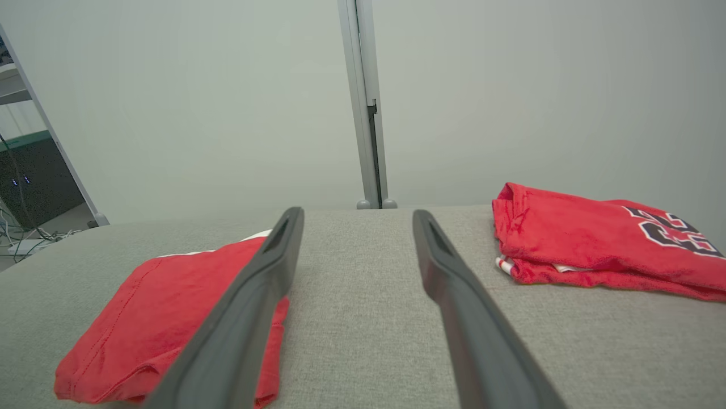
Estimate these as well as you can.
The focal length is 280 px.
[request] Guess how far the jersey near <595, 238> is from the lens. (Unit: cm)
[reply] 27.0 cm
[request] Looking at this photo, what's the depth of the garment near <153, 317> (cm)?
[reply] 21.4 cm
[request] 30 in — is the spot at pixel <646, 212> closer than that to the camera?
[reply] yep
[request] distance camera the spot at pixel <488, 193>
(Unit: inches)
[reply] 27.6 in
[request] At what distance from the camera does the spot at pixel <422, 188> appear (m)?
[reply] 0.727 m
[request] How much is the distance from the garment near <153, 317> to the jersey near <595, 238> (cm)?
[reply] 40.4 cm
